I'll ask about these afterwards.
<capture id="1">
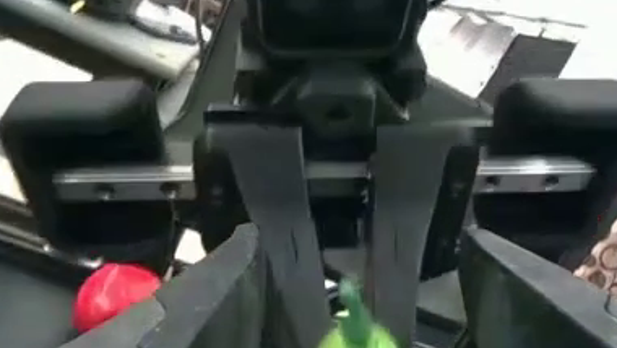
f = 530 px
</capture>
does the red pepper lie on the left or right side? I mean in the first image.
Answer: Left
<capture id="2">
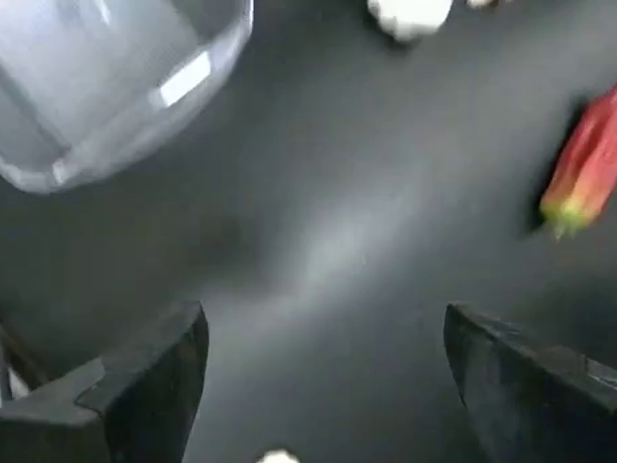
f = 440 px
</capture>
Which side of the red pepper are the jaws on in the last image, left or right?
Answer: Left
